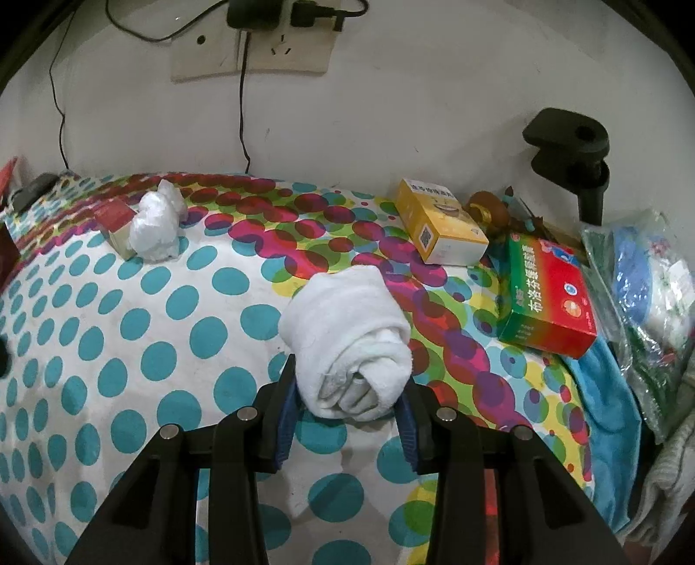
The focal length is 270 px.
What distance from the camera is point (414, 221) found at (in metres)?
0.32

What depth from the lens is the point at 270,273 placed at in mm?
256

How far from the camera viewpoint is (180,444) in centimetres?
5.8

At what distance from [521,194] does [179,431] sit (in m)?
0.49

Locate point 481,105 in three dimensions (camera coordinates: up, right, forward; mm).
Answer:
(250, 177, 257)

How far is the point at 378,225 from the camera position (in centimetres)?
34.3

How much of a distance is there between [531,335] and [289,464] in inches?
9.83

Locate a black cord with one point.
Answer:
(241, 108)

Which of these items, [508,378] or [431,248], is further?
[431,248]

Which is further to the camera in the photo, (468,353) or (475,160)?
(475,160)

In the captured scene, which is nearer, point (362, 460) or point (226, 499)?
point (226, 499)

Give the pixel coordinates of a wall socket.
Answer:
[252,47]

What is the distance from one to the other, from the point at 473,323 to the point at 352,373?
8.42 inches

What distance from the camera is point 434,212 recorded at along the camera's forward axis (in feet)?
0.98

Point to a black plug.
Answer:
[254, 13]

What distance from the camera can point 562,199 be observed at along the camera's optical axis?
329mm

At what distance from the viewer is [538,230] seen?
30.3 centimetres

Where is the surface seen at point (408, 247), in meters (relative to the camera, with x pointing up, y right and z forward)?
(0.060, 0.075, 0.324)

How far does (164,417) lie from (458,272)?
1.096 feet

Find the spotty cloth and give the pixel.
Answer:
[130,347]

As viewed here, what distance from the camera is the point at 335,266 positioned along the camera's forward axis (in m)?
0.28
